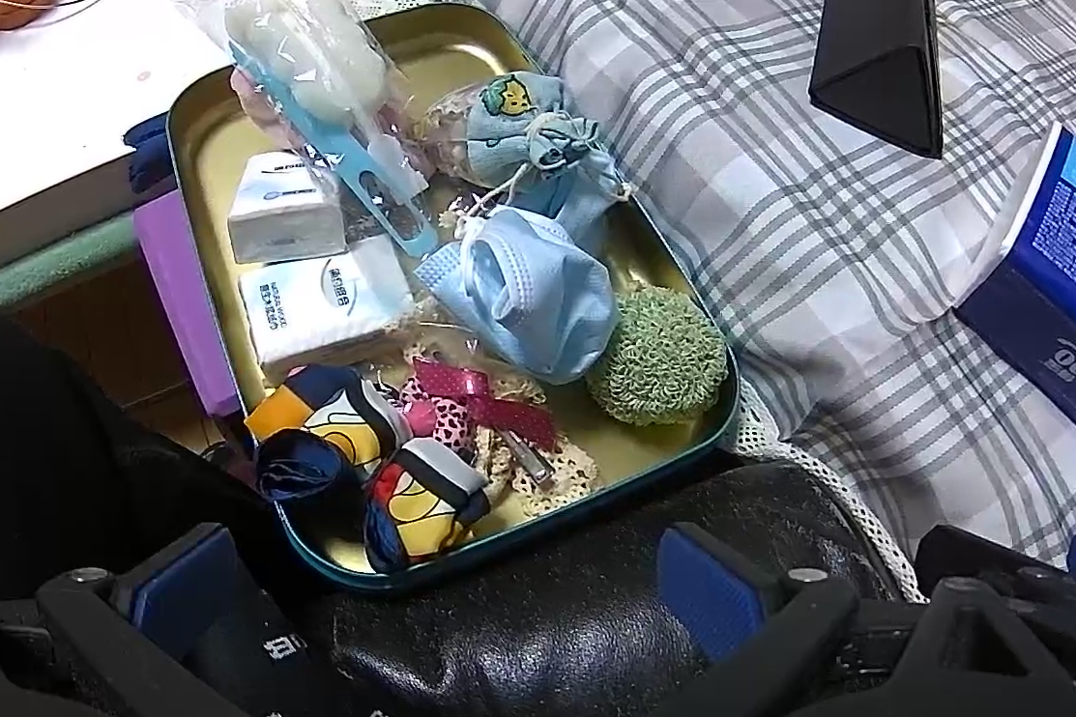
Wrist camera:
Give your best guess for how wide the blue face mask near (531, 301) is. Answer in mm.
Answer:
70 millimetres
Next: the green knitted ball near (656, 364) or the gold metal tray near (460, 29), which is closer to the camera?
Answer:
the green knitted ball
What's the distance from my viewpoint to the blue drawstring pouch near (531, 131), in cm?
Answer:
28.8 centimetres
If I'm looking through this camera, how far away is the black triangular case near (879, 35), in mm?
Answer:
267 millimetres
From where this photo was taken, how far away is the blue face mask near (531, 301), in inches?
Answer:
9.5 inches
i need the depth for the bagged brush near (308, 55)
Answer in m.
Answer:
0.295 metres
